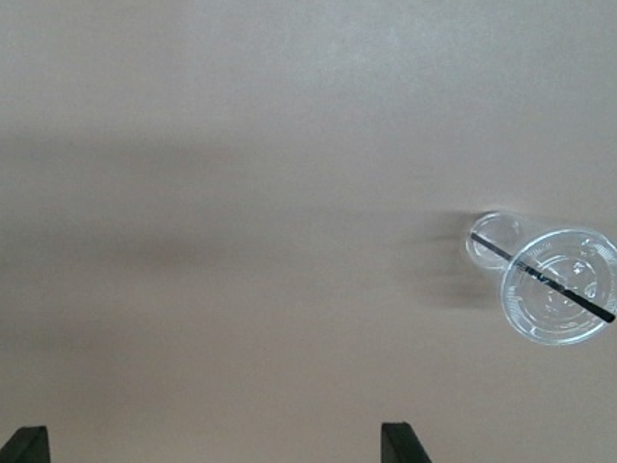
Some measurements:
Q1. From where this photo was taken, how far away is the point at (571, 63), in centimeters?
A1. 56

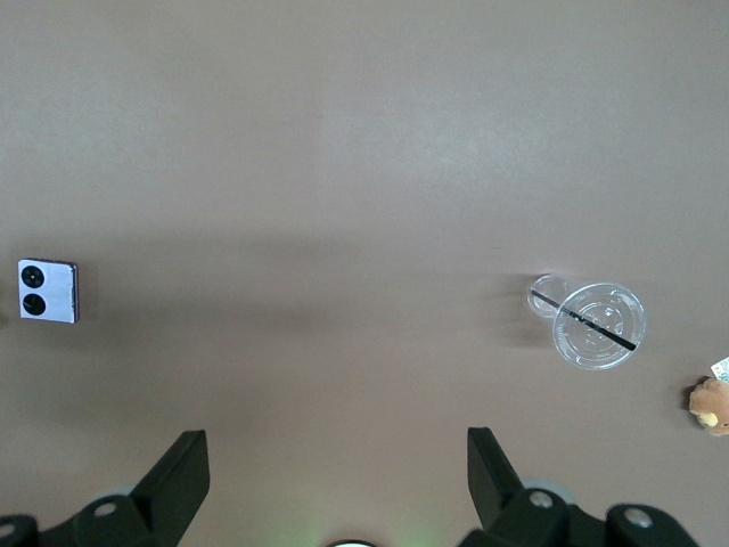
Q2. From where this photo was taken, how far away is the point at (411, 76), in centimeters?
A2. 56

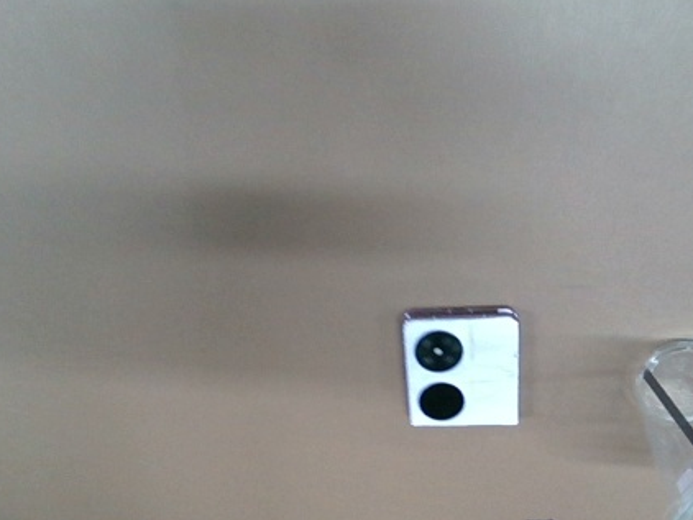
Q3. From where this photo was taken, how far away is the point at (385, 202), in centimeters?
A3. 39

